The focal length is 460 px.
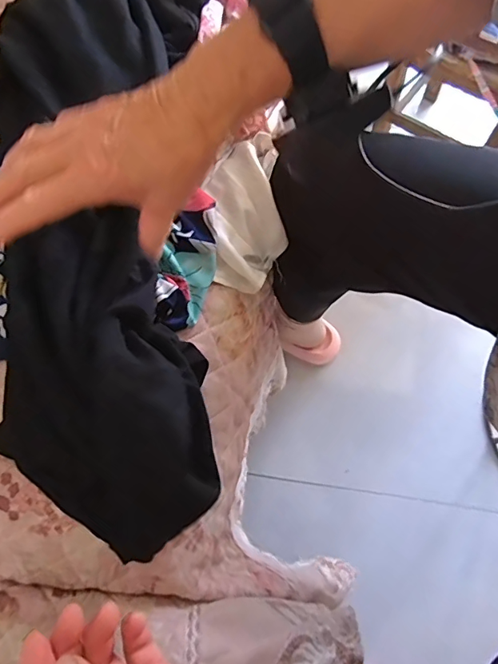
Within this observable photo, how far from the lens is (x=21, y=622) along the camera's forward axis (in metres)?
0.339

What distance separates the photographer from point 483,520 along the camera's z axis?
73.7cm

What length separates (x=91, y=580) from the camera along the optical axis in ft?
1.168

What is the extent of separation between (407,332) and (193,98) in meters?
0.773

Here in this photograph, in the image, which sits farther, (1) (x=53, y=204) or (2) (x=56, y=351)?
(2) (x=56, y=351)

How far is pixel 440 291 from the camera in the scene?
430 millimetres

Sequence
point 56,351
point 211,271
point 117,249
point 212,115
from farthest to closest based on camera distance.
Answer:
1. point 211,271
2. point 117,249
3. point 56,351
4. point 212,115

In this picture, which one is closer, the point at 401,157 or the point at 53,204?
the point at 53,204

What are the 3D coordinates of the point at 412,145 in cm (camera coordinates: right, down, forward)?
(14.7, -16.9, 40.3)

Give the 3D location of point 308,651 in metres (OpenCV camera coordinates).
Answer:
(0.043, 0.233, 0.350)

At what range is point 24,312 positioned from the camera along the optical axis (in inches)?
14.08

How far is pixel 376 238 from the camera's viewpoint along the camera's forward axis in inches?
16.56

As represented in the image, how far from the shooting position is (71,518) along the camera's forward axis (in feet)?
1.135

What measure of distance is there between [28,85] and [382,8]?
0.313m

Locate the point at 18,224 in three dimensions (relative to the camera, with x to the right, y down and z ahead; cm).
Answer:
(-13.4, -6.4, 26.7)

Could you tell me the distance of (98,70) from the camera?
15.30 inches

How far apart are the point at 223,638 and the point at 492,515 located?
558 mm

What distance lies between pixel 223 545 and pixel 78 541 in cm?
14.3

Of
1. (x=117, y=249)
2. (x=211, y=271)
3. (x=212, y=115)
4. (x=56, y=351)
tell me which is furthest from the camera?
(x=211, y=271)

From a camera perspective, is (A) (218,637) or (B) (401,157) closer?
(A) (218,637)

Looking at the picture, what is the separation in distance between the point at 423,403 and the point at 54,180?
81.6 cm

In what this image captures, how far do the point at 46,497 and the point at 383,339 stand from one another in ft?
2.414

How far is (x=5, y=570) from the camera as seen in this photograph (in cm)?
35.7
